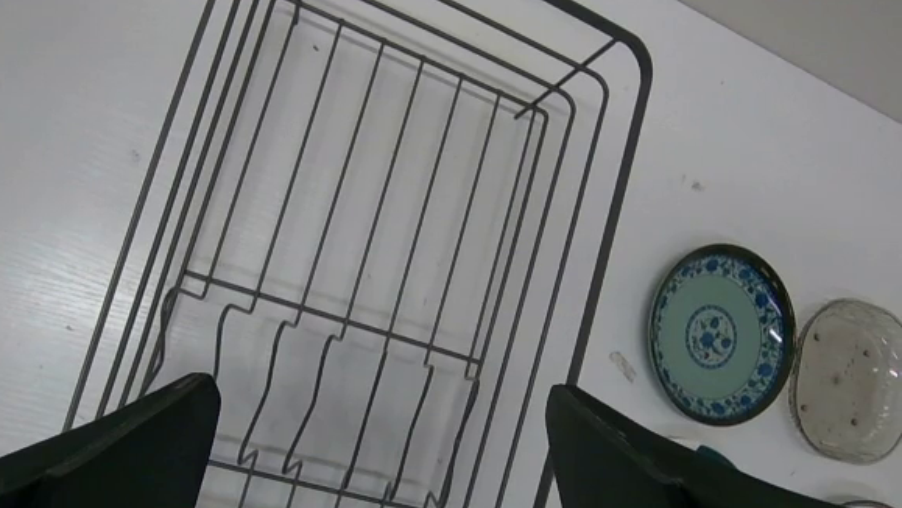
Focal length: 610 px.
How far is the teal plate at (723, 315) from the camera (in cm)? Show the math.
Actual size ~ 15.0 cm
Opposite edges: (722, 245), (722, 424)
Size in the image = 424 - 245 = 179 px
Depth = focal length * actual size / size in the image = 610 * 15.0 / 179 = 51.1 cm
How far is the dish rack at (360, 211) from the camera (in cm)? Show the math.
Actual size ~ 30.5 cm
Opposite edges: (116, 264), (537, 376)
Size in the image = sqrt((537 - 116)**2 + (376 - 264)**2) = 436 px
Depth = focal length * actual size / size in the image = 610 * 30.5 / 436 = 42.7 cm
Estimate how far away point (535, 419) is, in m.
0.469
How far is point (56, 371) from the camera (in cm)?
37.3
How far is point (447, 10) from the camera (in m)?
0.449
